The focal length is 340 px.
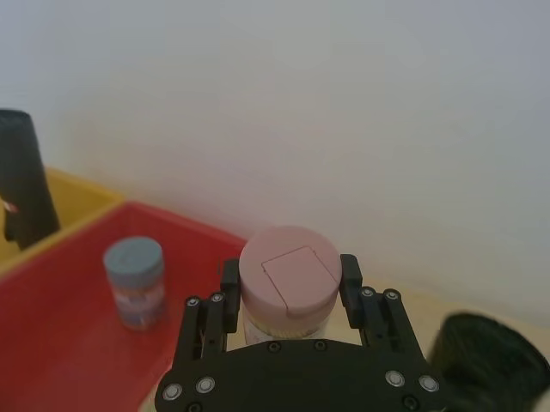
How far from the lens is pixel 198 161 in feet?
1.276

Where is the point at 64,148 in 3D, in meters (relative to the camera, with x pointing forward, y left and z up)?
(0.478, 0.304, 0.083)

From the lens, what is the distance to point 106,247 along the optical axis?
1.217ft

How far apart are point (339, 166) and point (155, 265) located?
188mm

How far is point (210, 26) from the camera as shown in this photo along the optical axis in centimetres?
30.6

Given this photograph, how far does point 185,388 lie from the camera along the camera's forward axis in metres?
0.100

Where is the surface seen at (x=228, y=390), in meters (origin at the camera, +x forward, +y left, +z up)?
(0.099, 0.014, -0.055)

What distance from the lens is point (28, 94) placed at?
459 millimetres

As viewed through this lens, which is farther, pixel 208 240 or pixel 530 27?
pixel 208 240

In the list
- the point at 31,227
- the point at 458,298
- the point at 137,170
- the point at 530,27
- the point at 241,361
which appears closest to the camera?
the point at 241,361

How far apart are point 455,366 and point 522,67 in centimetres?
19.3

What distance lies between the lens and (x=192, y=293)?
0.366 m

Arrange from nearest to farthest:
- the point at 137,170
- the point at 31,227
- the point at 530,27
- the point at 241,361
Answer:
the point at 241,361
the point at 530,27
the point at 31,227
the point at 137,170

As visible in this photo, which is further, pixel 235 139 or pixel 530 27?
pixel 235 139

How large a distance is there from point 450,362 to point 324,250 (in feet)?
0.269

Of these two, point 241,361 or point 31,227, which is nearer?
point 241,361

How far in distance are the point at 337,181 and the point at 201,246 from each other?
0.162m

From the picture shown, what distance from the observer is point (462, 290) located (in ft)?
1.045

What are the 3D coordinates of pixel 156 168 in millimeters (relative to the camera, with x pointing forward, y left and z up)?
(423, 150, 47)

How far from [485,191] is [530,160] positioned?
37 mm

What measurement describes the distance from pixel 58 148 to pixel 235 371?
50.3 cm

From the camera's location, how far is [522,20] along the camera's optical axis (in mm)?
210

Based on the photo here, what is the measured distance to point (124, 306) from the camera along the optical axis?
0.304 m
